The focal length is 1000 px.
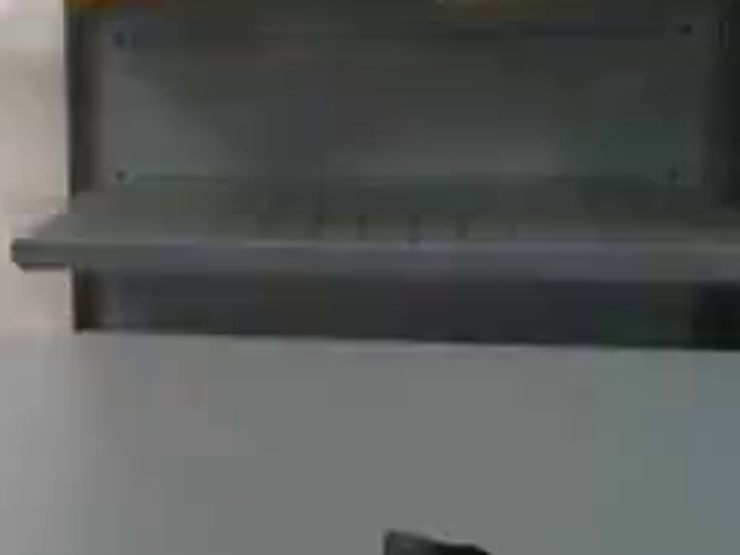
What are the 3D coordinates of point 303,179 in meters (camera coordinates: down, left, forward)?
(-0.143, 0.103, 1.497)

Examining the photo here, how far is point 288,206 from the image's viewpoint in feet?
4.357

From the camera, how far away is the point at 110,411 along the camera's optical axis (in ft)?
1.639

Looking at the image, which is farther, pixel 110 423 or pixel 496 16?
pixel 496 16

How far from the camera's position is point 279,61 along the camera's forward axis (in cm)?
147.4

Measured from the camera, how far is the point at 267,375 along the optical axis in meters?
0.562

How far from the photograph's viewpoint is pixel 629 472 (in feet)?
1.515

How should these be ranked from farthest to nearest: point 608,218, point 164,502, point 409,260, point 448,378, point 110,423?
point 608,218 > point 409,260 > point 448,378 > point 110,423 > point 164,502

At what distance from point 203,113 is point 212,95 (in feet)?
0.097

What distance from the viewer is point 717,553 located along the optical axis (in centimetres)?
39.7

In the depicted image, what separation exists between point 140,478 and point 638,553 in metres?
0.202

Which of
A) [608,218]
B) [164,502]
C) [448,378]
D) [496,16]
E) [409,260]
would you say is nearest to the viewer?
[164,502]

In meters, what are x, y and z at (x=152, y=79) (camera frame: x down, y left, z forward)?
(-0.294, 0.325, 1.480)

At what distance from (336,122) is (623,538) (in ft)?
3.777

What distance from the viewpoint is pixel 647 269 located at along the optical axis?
1166 mm

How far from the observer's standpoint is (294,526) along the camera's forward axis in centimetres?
39.5

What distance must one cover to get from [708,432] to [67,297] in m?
1.335

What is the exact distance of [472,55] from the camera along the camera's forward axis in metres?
1.473

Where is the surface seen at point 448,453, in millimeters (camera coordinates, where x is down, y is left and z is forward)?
(81, -34, 469)

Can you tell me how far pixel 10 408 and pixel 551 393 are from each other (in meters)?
0.285

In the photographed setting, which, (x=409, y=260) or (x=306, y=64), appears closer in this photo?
(x=409, y=260)

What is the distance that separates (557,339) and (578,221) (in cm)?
30.8
